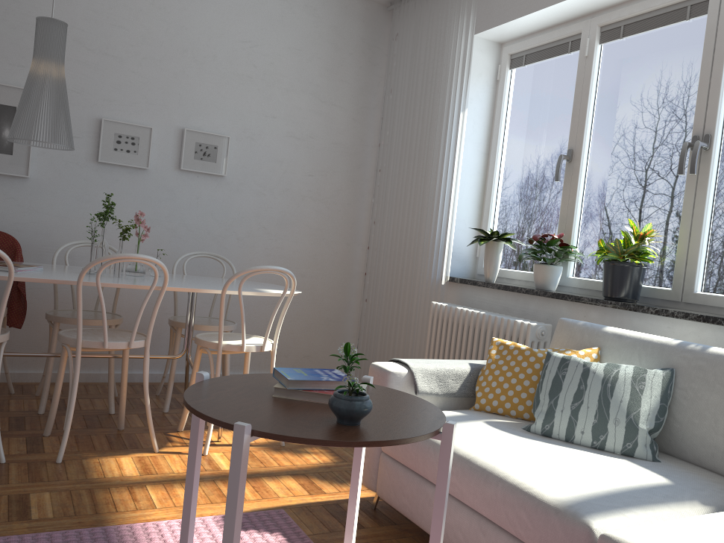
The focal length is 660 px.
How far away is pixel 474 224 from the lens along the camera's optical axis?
14.0 feet

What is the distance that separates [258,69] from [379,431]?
12.4 ft

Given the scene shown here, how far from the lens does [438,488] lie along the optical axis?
57.2 inches

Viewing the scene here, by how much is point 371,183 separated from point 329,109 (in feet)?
2.12

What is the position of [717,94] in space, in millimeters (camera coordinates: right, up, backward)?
(1553, 773, -2890)

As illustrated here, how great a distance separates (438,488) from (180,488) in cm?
158

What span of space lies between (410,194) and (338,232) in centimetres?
78

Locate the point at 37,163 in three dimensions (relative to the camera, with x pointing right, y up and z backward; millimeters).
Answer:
(-1976, 656, -4042)

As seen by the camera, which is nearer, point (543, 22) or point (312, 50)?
point (543, 22)

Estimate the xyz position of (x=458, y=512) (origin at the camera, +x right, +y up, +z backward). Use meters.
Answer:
(0.31, -0.76, -2.08)

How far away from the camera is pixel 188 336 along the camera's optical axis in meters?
3.60

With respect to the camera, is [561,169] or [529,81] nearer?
[561,169]

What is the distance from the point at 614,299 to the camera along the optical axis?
9.97 feet

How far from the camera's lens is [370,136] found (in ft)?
16.7

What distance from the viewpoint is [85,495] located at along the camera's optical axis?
98.9 inches

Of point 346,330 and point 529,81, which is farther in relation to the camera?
point 346,330

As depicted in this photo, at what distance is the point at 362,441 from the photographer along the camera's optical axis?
1290 mm

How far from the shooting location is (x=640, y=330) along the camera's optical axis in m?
2.88

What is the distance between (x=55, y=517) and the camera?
7.55 ft

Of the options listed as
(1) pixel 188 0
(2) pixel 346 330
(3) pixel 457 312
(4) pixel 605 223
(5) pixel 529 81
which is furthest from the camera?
(2) pixel 346 330

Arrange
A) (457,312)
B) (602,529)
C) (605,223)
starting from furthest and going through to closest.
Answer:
(457,312), (605,223), (602,529)

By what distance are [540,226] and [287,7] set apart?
2.40 m

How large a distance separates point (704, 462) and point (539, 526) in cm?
74
